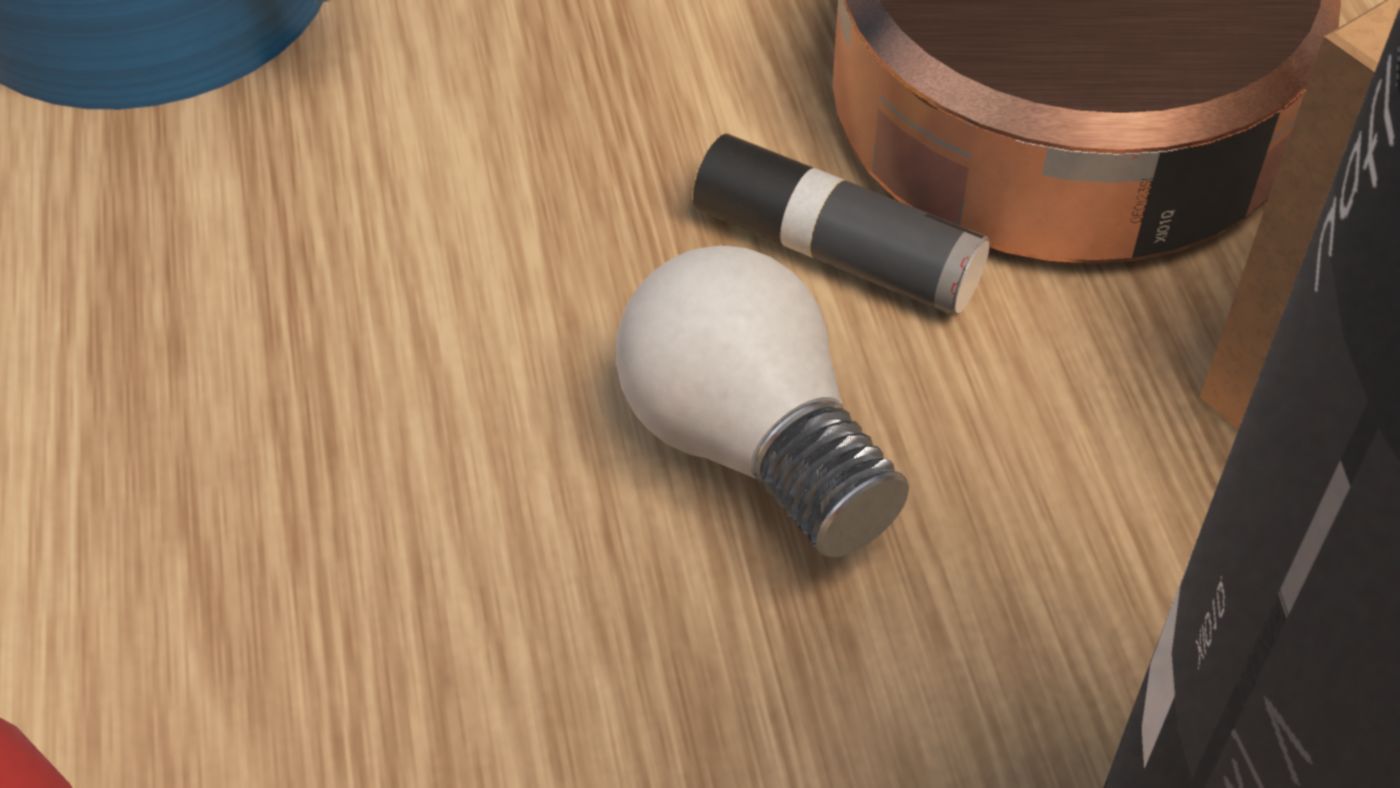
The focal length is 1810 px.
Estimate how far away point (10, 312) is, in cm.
30.8
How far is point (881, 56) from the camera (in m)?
0.299
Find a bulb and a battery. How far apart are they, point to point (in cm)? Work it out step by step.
Bulb: pixel (755, 390), depth: about 26.3 cm
Battery: pixel (841, 223), depth: about 30.2 cm
Offset in the image plane: about 3.2 cm
Depth offset = 30.2 - 26.3 = 3.9 cm
Total distance = sqrt(offset in the image plane^2 + depth offset^2) = sqrt(3.2^2 + 3.9^2) = 5.0 cm
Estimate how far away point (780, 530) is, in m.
0.280
